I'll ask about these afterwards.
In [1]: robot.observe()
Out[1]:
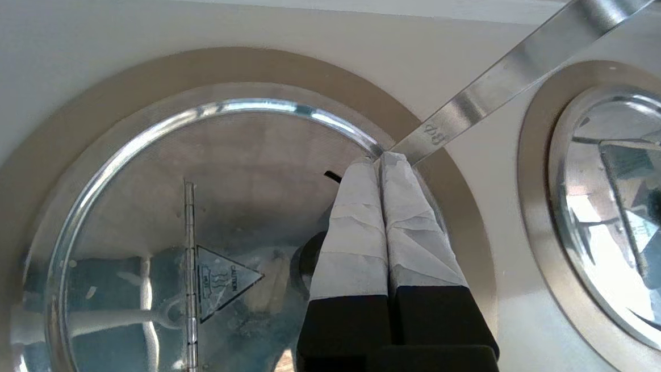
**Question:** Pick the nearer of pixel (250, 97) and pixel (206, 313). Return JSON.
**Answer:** {"answer": "pixel (206, 313)"}

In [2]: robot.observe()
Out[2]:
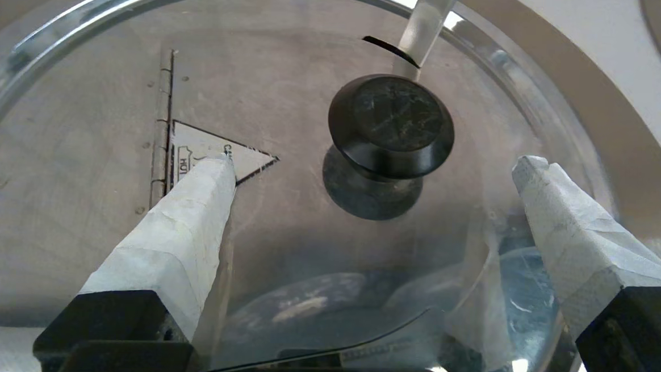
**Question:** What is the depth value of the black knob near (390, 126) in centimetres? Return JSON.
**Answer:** {"answer_cm": 12.0}

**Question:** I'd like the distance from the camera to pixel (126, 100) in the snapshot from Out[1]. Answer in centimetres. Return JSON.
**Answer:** {"answer_cm": 23.6}

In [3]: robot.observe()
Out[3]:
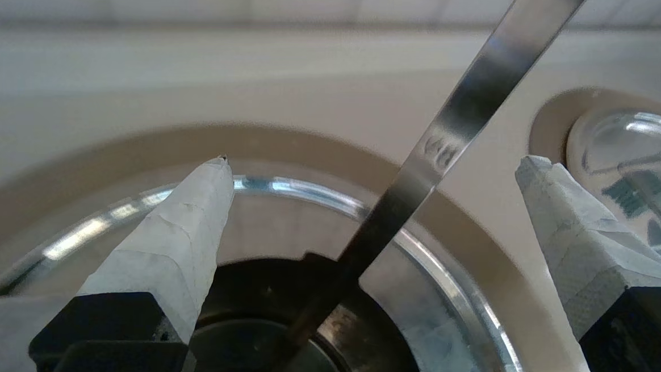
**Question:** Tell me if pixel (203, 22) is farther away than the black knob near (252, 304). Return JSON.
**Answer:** {"answer": true}

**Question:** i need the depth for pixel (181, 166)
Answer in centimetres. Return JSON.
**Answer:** {"answer_cm": 20.5}

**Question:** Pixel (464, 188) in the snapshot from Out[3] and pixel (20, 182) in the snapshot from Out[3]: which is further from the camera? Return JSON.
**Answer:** {"answer": "pixel (464, 188) in the snapshot from Out[3]"}

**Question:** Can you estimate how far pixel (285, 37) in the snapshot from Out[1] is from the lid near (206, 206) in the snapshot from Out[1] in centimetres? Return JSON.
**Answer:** {"answer_cm": 14.4}

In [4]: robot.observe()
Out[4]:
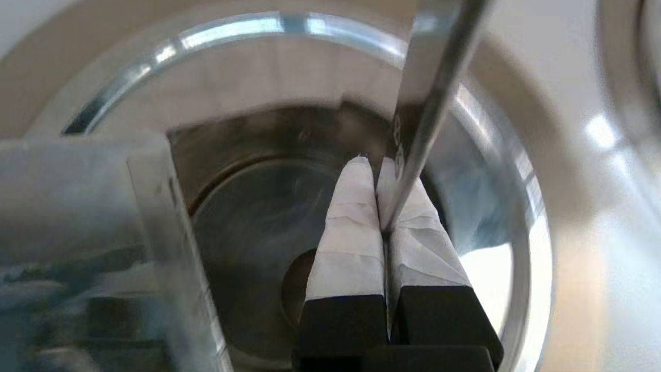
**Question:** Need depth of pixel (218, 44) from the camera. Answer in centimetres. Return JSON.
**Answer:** {"answer_cm": 19.4}

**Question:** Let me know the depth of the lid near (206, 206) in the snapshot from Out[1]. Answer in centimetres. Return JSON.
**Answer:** {"answer_cm": 23.4}

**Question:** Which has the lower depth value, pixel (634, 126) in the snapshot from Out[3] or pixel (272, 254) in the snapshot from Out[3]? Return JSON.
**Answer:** {"answer": "pixel (272, 254) in the snapshot from Out[3]"}

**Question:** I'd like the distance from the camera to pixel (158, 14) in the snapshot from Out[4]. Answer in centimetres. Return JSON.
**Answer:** {"answer_cm": 19.3}

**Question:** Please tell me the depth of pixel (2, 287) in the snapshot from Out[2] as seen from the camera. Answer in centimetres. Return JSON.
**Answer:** {"answer_cm": 11.8}

